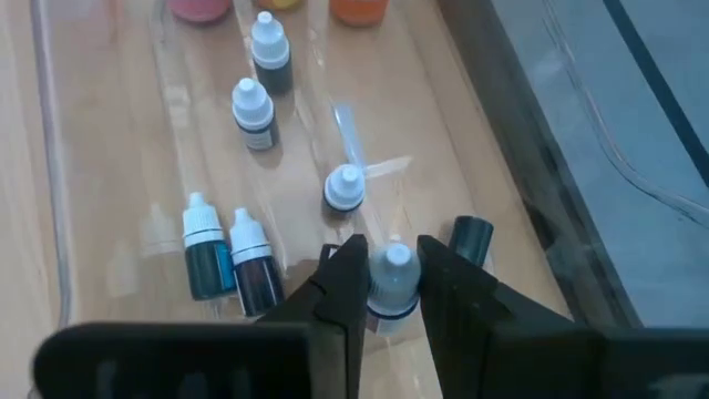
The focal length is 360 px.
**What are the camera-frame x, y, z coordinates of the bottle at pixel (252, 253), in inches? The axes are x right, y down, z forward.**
(-1.7, 0.9, 5.9)

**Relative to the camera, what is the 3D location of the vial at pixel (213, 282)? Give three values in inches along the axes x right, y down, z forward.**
(-2.2, 1.3, 5.7)

